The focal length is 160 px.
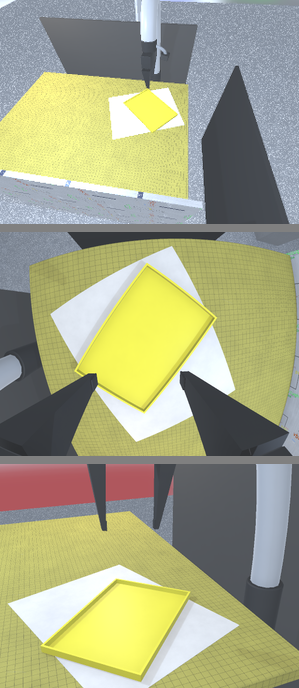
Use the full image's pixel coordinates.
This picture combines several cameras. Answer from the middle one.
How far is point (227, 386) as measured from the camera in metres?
0.416

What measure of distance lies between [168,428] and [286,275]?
0.621 metres

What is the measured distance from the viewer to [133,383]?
0.385m

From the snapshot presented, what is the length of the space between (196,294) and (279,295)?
304 millimetres

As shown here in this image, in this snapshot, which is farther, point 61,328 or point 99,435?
point 99,435

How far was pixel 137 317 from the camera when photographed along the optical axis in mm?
356

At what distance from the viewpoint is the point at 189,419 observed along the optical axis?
42.6 centimetres

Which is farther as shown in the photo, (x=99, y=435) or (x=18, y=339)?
(x=18, y=339)

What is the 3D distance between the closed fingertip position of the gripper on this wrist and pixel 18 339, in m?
0.630

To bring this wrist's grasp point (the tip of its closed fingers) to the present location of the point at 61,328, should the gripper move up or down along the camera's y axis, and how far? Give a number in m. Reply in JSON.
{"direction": "up", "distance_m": 0.074}

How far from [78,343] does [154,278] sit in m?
0.229

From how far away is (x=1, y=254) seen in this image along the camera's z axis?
0.873 m

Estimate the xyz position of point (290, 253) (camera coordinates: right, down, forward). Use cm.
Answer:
(49.1, -31.6, 35.4)

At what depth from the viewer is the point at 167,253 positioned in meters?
0.336

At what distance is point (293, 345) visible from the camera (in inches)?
16.55

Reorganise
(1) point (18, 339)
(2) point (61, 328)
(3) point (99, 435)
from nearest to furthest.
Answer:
(2) point (61, 328), (3) point (99, 435), (1) point (18, 339)

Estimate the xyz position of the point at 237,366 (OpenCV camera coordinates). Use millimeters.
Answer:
(246, 62, 407)

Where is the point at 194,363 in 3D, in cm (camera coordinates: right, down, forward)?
(11.2, 4.9, 39.2)

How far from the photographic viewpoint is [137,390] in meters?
0.389

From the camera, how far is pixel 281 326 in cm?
40.0

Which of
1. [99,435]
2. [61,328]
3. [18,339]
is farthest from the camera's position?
[18,339]

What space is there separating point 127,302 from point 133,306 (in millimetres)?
16

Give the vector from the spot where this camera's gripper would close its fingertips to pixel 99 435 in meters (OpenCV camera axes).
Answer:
(-0.134, 0.232, 0.242)

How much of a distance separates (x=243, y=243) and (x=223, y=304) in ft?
3.944

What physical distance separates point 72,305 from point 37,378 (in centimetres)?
51.1
